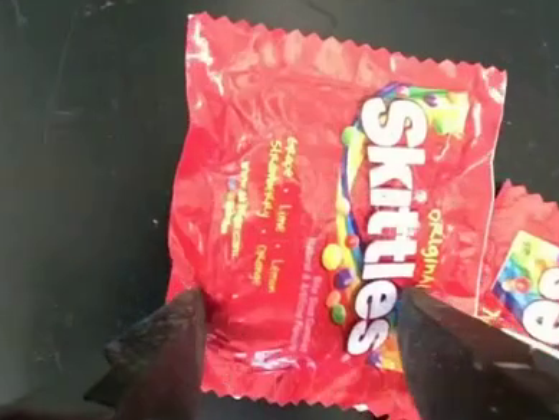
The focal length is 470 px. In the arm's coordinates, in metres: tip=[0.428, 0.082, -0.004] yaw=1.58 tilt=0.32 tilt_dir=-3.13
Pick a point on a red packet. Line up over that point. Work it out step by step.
Red packet: at (332, 212)
Where the gripper would land: (295, 318)
Gap right in the image ≈ 0.007 m
Gap up in the image ≈ 0.024 m
Image right, in the arm's axes = (cos(yaw), sin(yaw)) = (cos(1.58), sin(1.58)) = (-0.009, 1.000)
Image up, in the arm's axes = (-sin(yaw), cos(yaw)) = (-1.000, -0.009)
Move = gap right · image right + gap up · image up = 0.007 · (-0.009, 1.000) + 0.024 · (-1.000, -0.009) = (-0.024, 0.007) m
New position = tip + move = (0.428, 0.082) + (-0.024, 0.007) = (0.404, 0.089) m
Distance to move = √((-0.024)² + 0.007²) = 0.025 m
Lined up before moving (within 0.02 m)? 0.025 ≥ 0.02, so no
